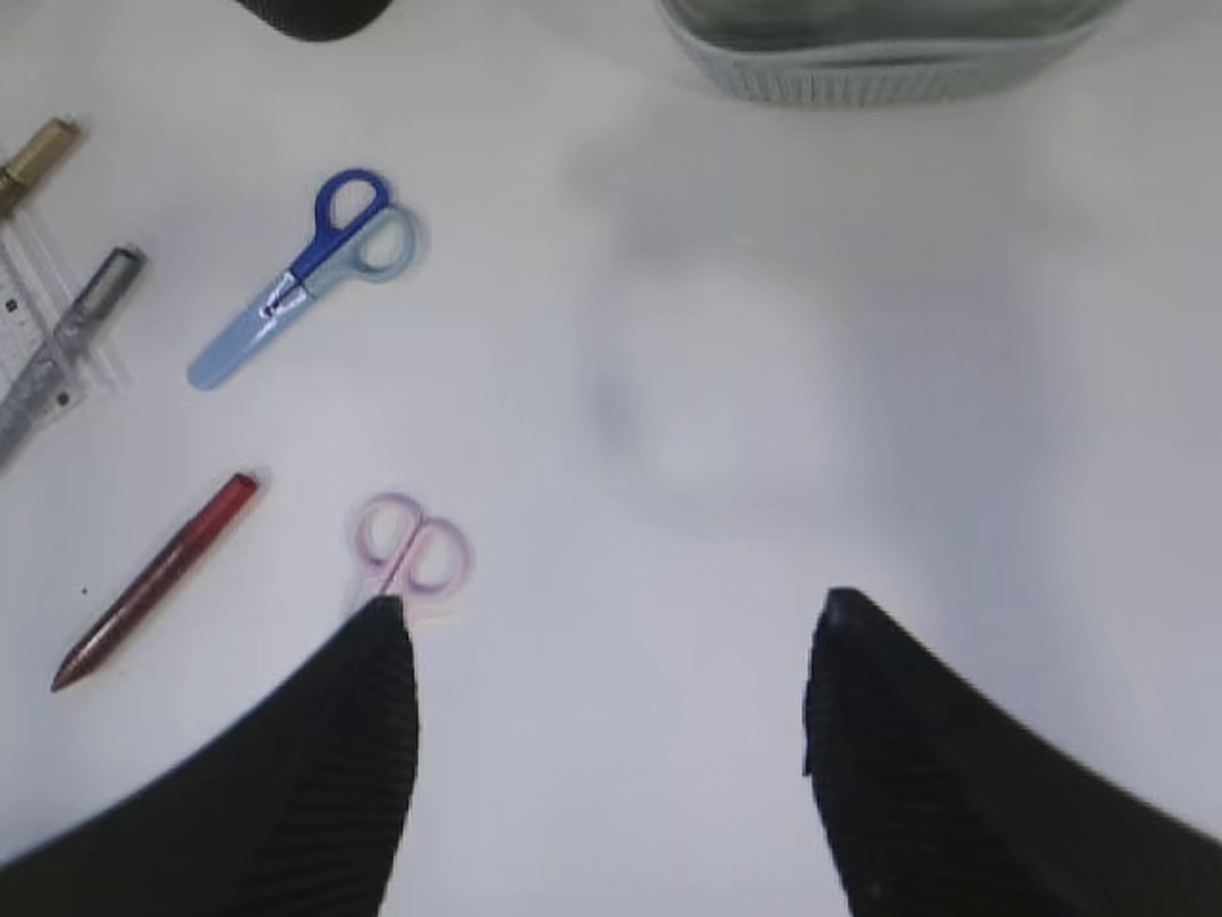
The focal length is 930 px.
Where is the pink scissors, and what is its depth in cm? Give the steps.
Location: (392, 572)
Opposite edges: (354, 538), (464, 581)
Apparent span = sqrt((464 - 354)^2 + (581 - 538)^2) = 118 px
Actual span ≈ 5.2 cm
Distance = focal length * actual span / apparent span = 930 * 5.2 / 118 = 41.0 cm
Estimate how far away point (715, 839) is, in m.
0.374
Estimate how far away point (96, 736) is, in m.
0.431
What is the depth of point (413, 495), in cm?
39.9
